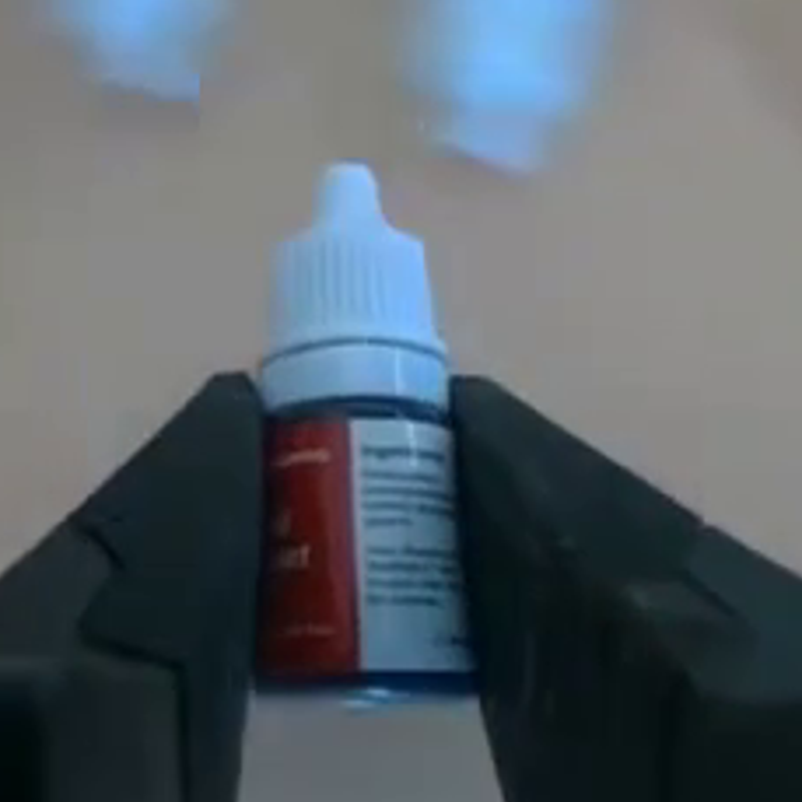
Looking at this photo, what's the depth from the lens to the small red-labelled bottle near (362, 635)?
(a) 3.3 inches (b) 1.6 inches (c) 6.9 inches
a
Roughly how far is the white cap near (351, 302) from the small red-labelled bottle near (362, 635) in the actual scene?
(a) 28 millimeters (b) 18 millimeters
a
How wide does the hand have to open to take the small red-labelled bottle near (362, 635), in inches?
0.6 inches.
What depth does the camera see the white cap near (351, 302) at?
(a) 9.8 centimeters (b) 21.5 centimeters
a
